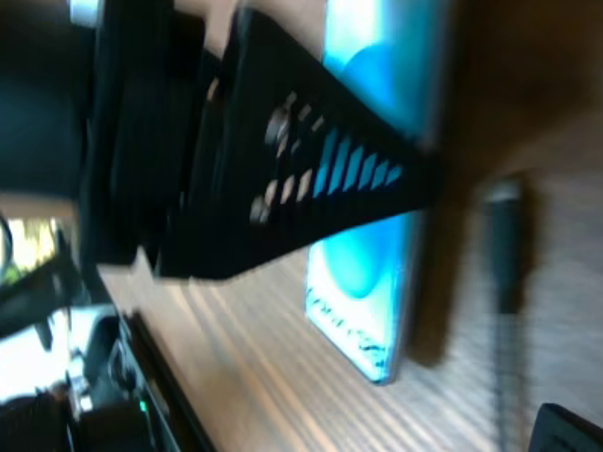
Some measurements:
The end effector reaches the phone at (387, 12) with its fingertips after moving 0.031m right, 0.074m up and 0.109m forward.
